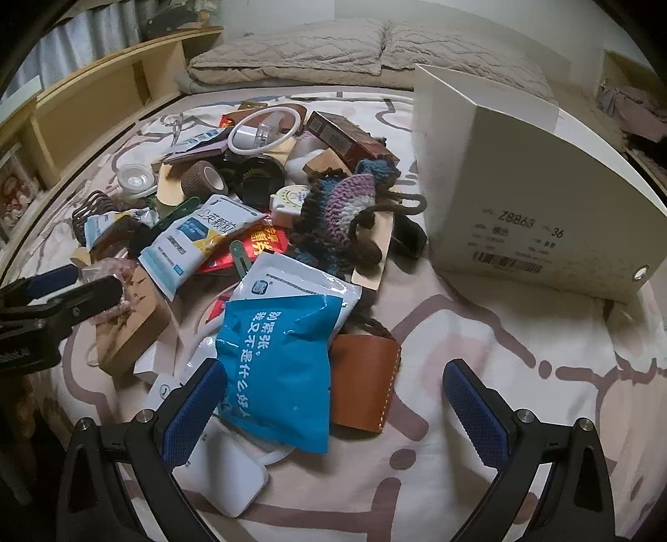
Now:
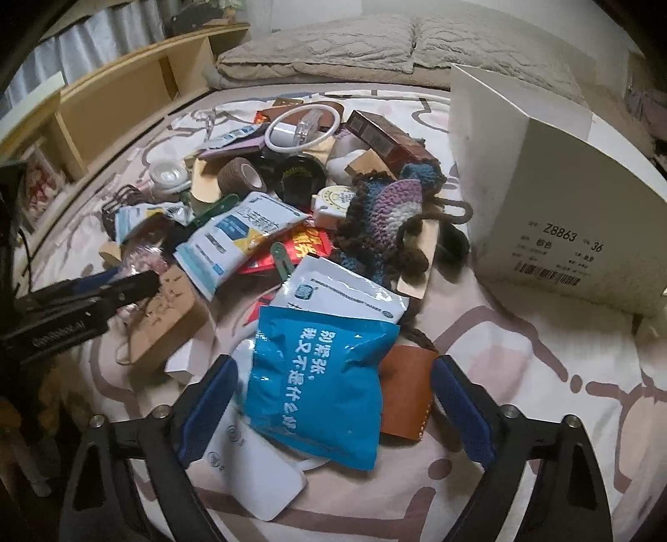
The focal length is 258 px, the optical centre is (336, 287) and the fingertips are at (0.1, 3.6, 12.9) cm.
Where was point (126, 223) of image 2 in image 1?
[96, 228]
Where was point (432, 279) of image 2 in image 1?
[387, 271]
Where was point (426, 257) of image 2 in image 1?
[379, 249]
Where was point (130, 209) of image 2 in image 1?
[99, 215]
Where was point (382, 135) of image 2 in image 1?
[340, 134]
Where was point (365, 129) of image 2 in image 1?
[324, 129]
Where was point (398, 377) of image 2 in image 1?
[356, 368]
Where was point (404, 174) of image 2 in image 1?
[358, 170]
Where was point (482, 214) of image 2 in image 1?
[437, 205]
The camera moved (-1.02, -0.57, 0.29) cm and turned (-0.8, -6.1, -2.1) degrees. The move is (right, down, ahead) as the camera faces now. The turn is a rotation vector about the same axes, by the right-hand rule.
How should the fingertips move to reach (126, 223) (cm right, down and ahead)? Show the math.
In image 1: (96, 228)
Lens distortion: too large to triangulate
Depth by eye ≈ 16.9 cm
Right of the camera ≈ -18.7 cm
Down from the camera ≈ -5.8 cm
Offset = (right, down, depth) − fingertips = (-18.7, -5.8, 16.9) − (0.1, 3.6, 12.9) = (-18.8, -9.4, 4.0) cm
Would the fingertips close on that exact spot? no
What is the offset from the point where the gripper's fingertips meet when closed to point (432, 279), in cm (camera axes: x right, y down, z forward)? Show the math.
In image 1: (387, 271)
Lens distortion: too large to triangulate
Depth by eye ≈ 16.1 cm
Right of the camera ≈ 6.3 cm
Down from the camera ≈ -0.5 cm
Offset = (right, down, depth) − fingertips = (6.3, -0.5, 16.1) − (0.1, 3.6, 12.9) = (6.2, -4.1, 3.2) cm
Would the fingertips close on that exact spot? no
